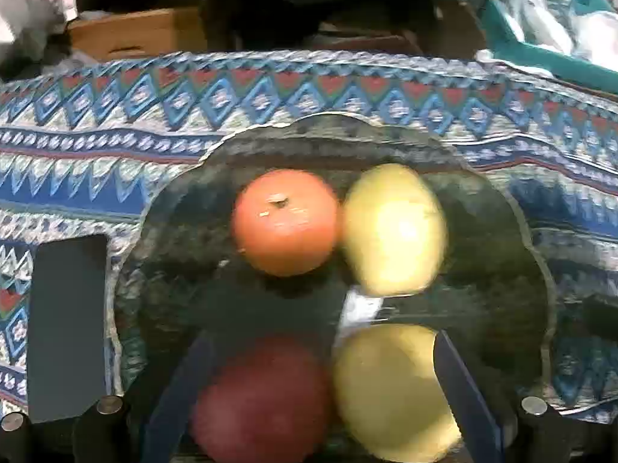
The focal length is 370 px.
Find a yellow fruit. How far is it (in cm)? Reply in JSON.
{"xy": [390, 401], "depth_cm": 15.0}
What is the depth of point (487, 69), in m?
0.296
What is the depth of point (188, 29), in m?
0.598
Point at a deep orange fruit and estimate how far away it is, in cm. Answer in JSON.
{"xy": [287, 214], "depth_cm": 19.9}
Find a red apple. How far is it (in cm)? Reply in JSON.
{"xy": [263, 415], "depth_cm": 14.7}
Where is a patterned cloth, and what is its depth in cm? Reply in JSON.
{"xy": [70, 154], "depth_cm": 25.7}
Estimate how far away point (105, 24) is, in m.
0.573
